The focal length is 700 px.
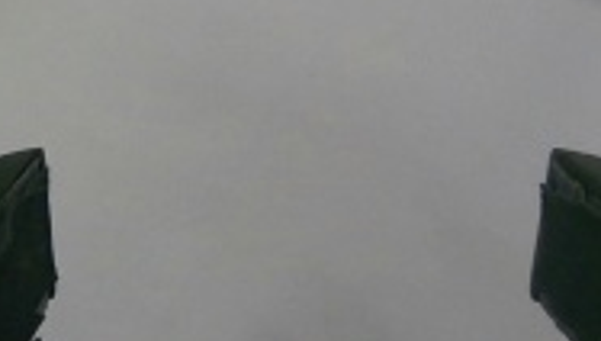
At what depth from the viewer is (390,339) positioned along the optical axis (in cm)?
15.2

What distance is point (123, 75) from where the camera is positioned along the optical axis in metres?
0.19

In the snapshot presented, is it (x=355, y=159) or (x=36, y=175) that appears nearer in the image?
(x=36, y=175)

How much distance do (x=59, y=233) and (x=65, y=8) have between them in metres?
0.08

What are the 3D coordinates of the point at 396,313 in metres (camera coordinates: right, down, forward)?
(0.020, 0.031, 0.155)

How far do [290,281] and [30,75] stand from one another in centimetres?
9.6

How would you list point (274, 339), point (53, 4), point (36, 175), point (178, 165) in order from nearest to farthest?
point (36, 175), point (274, 339), point (178, 165), point (53, 4)

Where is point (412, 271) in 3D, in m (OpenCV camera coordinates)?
(0.025, 0.023, 0.161)

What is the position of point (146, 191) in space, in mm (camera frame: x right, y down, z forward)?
(-39, 5, 171)

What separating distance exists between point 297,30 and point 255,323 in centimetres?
9.2

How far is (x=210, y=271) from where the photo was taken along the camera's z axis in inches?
6.25

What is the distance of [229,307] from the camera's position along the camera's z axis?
15.4 cm

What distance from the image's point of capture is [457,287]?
160 mm

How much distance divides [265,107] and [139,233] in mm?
49

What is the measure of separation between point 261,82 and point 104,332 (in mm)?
81

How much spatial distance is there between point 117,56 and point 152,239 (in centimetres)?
6.3

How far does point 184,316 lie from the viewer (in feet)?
0.50

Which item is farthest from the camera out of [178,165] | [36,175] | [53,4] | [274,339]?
[53,4]

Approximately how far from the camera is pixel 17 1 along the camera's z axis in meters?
0.21

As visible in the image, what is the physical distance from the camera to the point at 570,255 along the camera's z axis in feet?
0.31

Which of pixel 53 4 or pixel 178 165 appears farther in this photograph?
pixel 53 4

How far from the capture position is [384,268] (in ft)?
0.53
